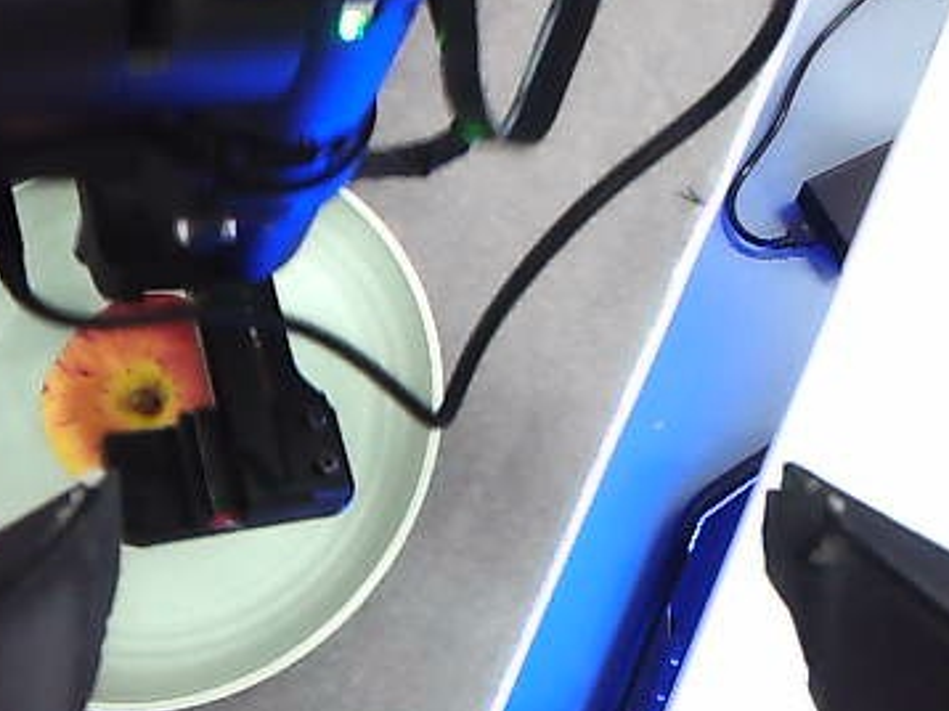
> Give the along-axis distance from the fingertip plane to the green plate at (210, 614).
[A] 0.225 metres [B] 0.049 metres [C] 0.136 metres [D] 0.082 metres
[A]
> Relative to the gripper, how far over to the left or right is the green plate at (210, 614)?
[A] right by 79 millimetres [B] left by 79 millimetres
[B]
